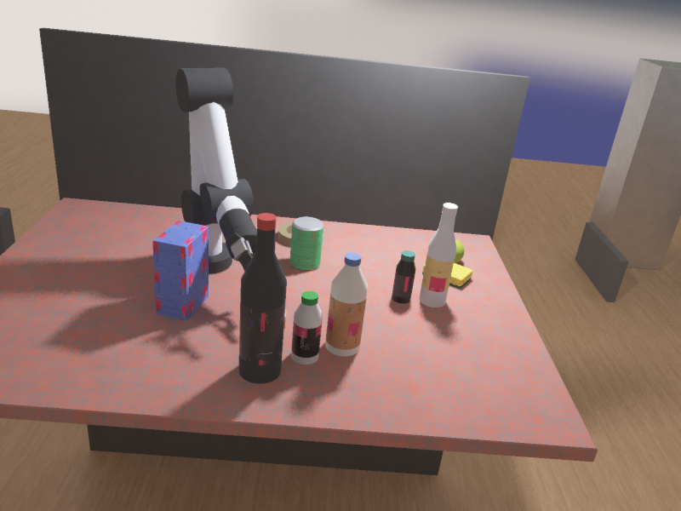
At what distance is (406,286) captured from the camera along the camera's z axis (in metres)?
1.332

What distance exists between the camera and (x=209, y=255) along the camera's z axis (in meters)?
1.388

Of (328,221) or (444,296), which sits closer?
(444,296)

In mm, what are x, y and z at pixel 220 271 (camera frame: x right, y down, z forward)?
(-275, 36, 1392)

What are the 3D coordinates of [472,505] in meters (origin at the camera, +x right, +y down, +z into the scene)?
(0.446, 0.841, 2.054)

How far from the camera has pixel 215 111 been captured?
1.250 meters

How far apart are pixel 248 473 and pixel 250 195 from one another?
1.173 m

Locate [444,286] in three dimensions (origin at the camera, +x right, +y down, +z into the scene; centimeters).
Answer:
(22.7, 6.8, 133.0)

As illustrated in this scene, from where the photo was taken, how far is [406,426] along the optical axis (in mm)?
1004

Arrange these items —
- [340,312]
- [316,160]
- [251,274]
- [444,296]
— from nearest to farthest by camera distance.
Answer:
[251,274] → [340,312] → [444,296] → [316,160]

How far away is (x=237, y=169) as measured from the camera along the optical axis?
5.388ft

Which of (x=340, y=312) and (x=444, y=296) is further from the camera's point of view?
(x=444, y=296)

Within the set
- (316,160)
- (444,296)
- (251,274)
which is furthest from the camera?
(316,160)

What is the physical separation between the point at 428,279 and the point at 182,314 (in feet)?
1.714

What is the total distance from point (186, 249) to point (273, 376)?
29.1cm

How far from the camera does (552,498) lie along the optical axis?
6.935 ft

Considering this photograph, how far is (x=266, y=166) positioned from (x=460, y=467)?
1.313 meters

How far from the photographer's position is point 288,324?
1.234m

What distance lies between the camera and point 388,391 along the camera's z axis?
3.540 ft

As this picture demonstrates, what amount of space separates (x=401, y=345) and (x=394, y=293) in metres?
0.171

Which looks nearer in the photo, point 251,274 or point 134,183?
point 251,274

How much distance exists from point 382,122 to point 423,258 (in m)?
0.369

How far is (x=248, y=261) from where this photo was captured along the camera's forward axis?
115.5 centimetres
